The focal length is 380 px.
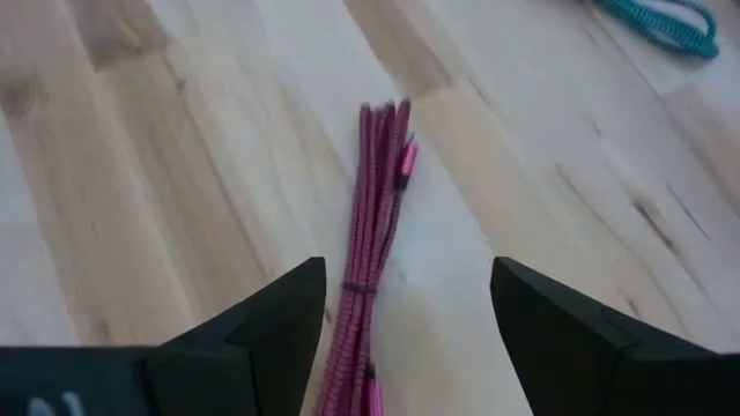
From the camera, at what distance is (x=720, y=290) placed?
16.9 centimetres

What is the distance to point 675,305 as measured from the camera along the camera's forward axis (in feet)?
0.55

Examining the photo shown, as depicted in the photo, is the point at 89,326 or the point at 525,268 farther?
the point at 89,326

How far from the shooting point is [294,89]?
186 millimetres

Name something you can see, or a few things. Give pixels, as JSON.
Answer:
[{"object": "dark red cable", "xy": [376, 231]}]

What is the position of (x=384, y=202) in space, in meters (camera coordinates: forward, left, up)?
(0.166, -0.004, 0.003)

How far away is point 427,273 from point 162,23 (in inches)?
7.29

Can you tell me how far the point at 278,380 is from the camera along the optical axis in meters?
0.07

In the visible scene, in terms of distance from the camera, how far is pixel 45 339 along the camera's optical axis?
5.78 inches

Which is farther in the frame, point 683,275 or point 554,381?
point 683,275

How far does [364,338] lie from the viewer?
0.15 metres

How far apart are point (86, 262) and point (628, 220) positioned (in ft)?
0.80

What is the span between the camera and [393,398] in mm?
149

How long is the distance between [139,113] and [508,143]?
7.05 inches

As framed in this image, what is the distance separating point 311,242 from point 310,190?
0.080ft

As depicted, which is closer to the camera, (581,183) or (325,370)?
(325,370)

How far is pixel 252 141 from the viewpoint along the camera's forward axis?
176 millimetres

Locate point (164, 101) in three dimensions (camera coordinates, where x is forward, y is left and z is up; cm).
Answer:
(18.0, 10.2, 5.3)
